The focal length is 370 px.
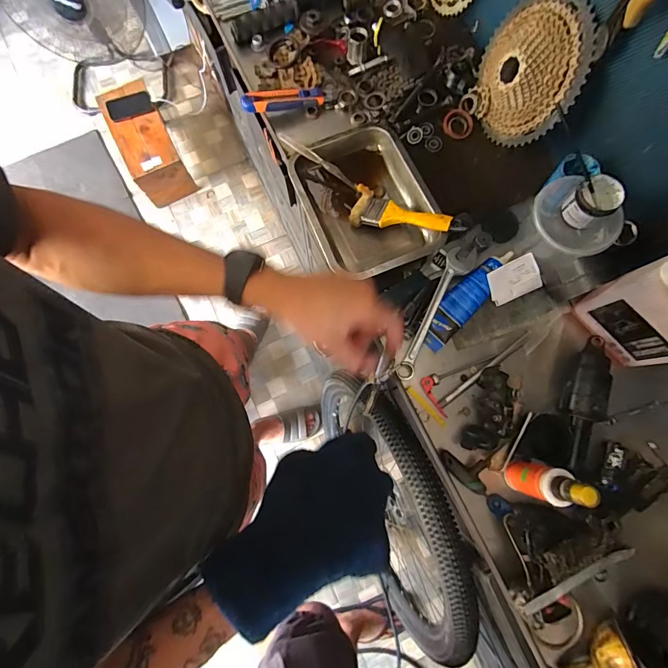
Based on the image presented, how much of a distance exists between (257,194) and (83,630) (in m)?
1.641

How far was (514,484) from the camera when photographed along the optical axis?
0.537 m

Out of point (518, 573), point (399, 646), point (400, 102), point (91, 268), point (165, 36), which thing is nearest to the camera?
point (91, 268)

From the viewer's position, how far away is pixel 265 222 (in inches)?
66.58

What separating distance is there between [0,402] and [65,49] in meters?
2.192

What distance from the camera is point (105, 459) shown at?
0.857 feet

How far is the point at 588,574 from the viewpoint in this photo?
46.9 centimetres

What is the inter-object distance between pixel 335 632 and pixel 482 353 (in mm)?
625

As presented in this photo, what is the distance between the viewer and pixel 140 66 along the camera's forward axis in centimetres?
177.8

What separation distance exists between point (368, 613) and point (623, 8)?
1597mm

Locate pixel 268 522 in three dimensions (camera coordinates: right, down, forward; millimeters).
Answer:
(-78, 223, 440)

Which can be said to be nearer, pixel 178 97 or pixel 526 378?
pixel 526 378

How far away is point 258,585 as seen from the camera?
0.386 meters

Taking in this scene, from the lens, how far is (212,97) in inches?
68.13

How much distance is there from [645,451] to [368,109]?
2.314 feet

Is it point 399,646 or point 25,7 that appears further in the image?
point 25,7

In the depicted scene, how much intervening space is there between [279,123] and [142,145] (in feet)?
3.487

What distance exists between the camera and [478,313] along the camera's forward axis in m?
0.592

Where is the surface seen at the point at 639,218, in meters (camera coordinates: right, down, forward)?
(0.436, -0.164, 0.531)

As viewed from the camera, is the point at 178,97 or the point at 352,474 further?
the point at 178,97

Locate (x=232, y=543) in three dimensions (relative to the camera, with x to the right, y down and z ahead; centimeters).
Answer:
(-11.4, 23.6, 41.8)

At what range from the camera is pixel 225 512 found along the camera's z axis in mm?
452

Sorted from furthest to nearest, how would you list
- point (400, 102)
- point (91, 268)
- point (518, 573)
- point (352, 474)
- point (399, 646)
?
point (399, 646) → point (400, 102) → point (518, 573) → point (352, 474) → point (91, 268)
